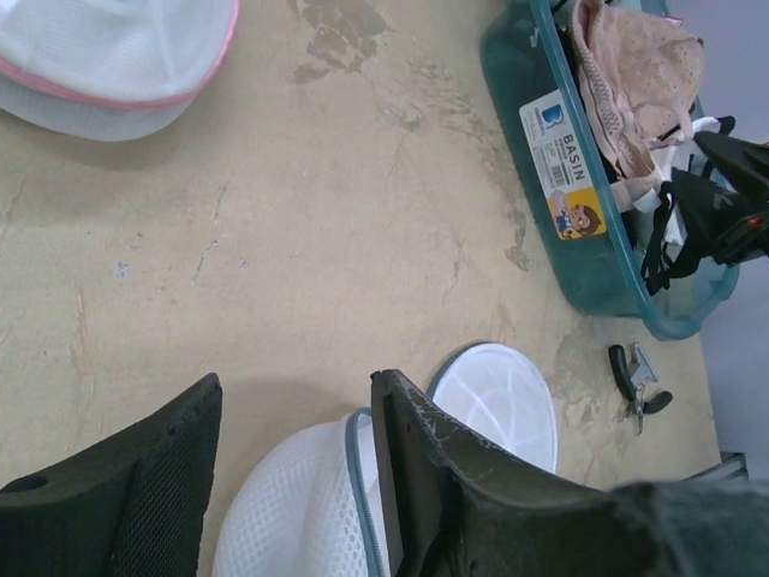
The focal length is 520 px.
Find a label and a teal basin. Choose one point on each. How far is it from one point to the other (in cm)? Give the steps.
Label: at (560, 162), depth: about 43.7 cm
Teal basin: at (602, 265), depth: about 44.3 cm
Gap in the image plane: about 9.5 cm
Depth gap = 44.3 - 43.7 = 0.6 cm
Total distance = sqrt(gap in the image plane^2 + depth gap^2) = sqrt(9.5^2 + 0.6^2) = 9.5 cm
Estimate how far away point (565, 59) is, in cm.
40.1
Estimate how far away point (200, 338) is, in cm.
29.5
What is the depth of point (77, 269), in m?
0.264
